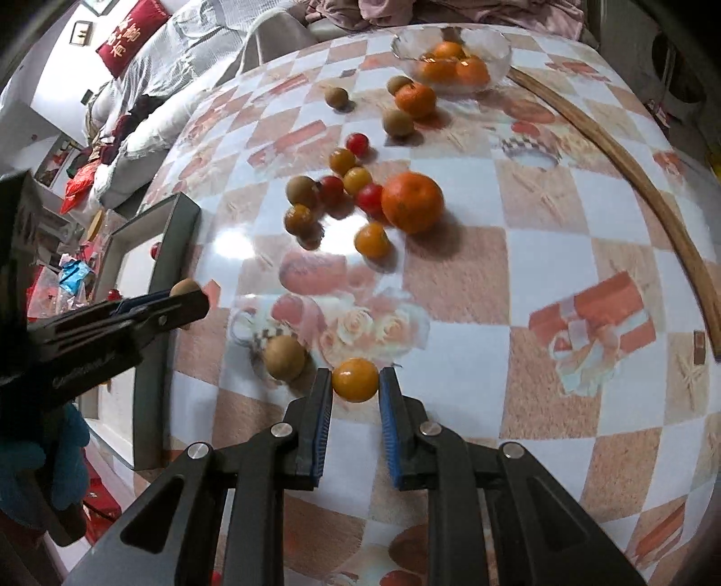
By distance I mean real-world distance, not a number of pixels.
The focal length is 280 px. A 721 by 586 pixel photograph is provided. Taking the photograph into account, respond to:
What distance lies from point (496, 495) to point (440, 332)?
10.3 cm

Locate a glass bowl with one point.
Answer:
(498, 50)

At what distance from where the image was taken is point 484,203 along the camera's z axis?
0.537 ft

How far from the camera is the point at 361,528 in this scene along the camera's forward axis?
13.2cm

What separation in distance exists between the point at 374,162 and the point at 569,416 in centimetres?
22.7

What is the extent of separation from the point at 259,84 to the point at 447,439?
1.781ft

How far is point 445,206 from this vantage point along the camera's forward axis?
17.2 cm

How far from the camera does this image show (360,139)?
0.196 m

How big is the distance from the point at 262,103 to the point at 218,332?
34.0 centimetres

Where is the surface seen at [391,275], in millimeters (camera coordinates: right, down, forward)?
(24, -21, 172)

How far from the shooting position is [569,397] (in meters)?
0.116

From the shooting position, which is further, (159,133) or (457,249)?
(159,133)

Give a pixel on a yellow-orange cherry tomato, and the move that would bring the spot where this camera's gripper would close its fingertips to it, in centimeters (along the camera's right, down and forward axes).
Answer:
[355, 379], offset (0.0, -0.6, -1.4)

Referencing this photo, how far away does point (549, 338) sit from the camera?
0.422ft

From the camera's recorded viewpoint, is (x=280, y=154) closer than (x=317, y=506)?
No

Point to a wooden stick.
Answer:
(640, 180)

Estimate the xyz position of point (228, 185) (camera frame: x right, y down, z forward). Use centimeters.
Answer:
(-13.8, -13.5, 26.2)

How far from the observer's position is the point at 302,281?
193mm

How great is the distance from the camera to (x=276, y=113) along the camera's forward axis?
0.926 ft

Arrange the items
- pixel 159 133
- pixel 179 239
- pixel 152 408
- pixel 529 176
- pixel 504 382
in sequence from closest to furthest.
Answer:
pixel 504 382 < pixel 529 176 < pixel 152 408 < pixel 179 239 < pixel 159 133
